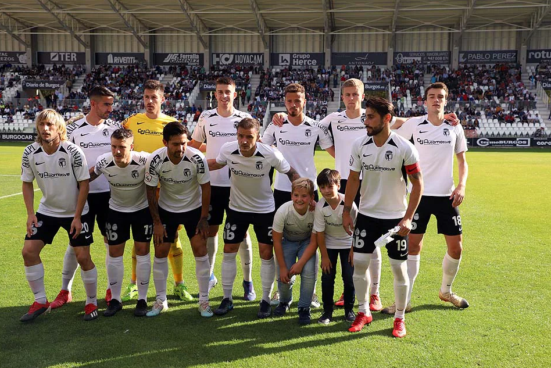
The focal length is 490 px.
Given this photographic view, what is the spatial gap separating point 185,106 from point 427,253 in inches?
1243

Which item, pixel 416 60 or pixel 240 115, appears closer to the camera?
pixel 240 115

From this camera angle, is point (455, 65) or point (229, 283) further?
point (455, 65)

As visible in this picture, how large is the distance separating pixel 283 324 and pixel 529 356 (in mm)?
2179

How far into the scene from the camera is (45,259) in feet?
22.7

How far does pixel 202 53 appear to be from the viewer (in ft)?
147

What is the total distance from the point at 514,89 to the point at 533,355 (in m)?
39.1

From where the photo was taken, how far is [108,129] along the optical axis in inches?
216

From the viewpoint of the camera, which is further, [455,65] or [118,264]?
[455,65]

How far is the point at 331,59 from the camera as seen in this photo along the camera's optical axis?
4330cm

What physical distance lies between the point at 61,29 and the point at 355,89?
152 ft

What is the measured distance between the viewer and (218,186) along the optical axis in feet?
19.2

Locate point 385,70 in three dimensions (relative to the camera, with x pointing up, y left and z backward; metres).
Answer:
(9.73, -9.36, -41.97)

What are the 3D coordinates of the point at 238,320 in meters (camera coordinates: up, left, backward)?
(-1.38, 0.37, -4.96)

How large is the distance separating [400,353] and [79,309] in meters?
3.31

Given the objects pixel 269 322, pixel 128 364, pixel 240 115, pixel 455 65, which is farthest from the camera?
pixel 455 65

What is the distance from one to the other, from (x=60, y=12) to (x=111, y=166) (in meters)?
38.1

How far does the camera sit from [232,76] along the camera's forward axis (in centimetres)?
4249

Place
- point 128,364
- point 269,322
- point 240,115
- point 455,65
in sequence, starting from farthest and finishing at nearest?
point 455,65 → point 240,115 → point 269,322 → point 128,364

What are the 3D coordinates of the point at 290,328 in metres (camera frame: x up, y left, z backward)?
(-1.40, -0.15, -4.75)

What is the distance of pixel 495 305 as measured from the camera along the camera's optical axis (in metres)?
5.24

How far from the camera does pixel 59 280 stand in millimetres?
6061

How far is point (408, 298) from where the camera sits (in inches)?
201
